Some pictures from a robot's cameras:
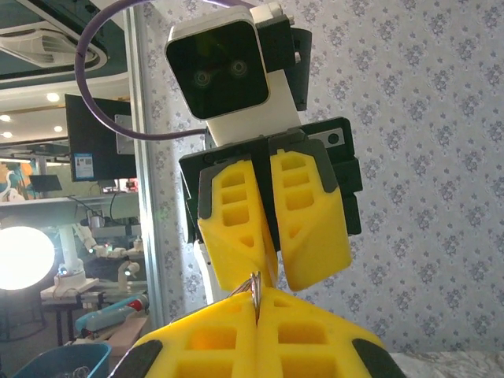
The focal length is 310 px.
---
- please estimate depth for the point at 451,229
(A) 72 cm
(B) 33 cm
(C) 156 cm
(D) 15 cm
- (A)
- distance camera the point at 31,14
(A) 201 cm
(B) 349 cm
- (B)
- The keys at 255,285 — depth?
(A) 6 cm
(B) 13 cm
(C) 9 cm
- (C)
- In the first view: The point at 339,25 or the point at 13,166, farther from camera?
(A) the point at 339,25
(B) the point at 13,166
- (B)
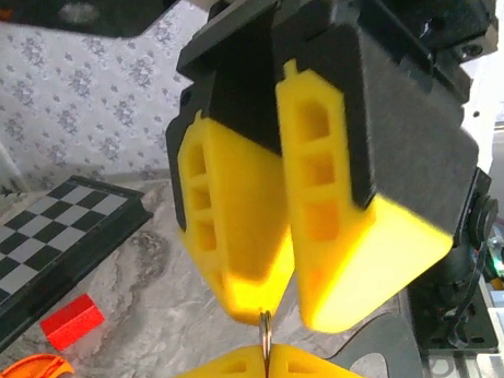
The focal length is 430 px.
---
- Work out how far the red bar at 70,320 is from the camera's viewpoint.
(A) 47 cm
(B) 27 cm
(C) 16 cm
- (A)
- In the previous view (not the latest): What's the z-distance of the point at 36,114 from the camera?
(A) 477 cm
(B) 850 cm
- (A)
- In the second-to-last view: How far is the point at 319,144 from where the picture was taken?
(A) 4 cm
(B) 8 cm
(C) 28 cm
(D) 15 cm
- (D)
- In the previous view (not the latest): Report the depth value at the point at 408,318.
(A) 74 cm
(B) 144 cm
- (A)
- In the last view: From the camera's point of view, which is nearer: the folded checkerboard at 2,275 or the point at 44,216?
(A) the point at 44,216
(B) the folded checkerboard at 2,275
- (B)
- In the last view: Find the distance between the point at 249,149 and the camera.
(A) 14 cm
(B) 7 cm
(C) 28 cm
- (A)
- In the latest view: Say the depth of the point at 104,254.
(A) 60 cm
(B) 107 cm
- (A)
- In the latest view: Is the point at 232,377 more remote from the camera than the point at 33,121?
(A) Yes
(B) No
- (B)
